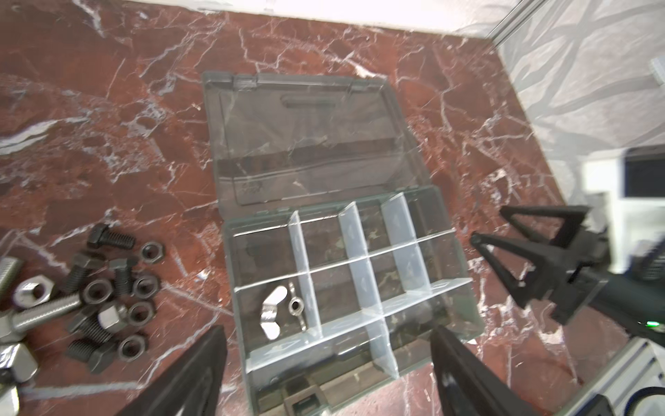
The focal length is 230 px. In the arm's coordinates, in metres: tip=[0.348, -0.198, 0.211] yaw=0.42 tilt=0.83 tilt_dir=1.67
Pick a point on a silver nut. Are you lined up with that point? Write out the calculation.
Silver nut: pixel (112, 317)
Spot straight below the gripper: (275, 307)
Error right in the image ≈ -0.146 m
Error up in the image ≈ -0.003 m
Image right, in the arm's axes = (cos(yaw), sin(yaw)) = (cos(0.42), sin(0.42)) = (0.913, 0.408)
Image up, in the arm's axes = (-sin(yaw), cos(yaw)) = (-0.408, 0.913)
Move = error right × image right + error up × image up = -0.146 × (0.913, 0.408) + (-0.003) × (-0.408, 0.913) = (-0.132, -0.062) m
New position = tip + move = (0.348, -0.198) + (-0.132, -0.062) = (0.216, -0.260) m
Length of the move = √((-0.132)² + (-0.062)²) = 0.146 m
Lined up (within 0.02 m)? 0.146 ≥ 0.02, so no
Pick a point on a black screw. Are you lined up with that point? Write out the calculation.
Black screw: pixel (100, 237)
Spot straight below the gripper: (275, 307)
Error right in the image ≈ -0.171 m
Error up in the image ≈ 0.063 m
Image right, in the arm's axes = (cos(yaw), sin(yaw)) = (cos(0.42), sin(0.42)) = (0.913, 0.408)
Image up, in the arm's axes = (-sin(yaw), cos(yaw)) = (-0.408, 0.913)
Move = error right × image right + error up × image up = -0.171 × (0.913, 0.408) + 0.063 × (-0.408, 0.913) = (-0.182, -0.012) m
New position = tip + move = (0.348, -0.198) + (-0.182, -0.012) = (0.166, -0.210) m
Length of the move = √((-0.182)² + (-0.012)²) = 0.182 m
Lined up (within 0.02 m)? 0.182 ≥ 0.02, so no
